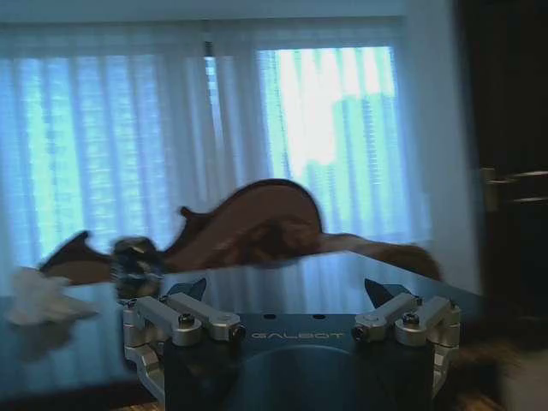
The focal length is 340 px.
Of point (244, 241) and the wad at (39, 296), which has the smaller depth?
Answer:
the wad at (39, 296)
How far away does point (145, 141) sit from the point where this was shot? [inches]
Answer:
95.9 in
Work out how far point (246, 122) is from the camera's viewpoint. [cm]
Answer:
257.3 cm
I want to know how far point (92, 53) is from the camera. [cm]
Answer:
237.7 cm
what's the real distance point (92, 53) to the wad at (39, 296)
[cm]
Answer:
246.9 cm
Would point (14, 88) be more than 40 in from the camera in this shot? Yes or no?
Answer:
yes
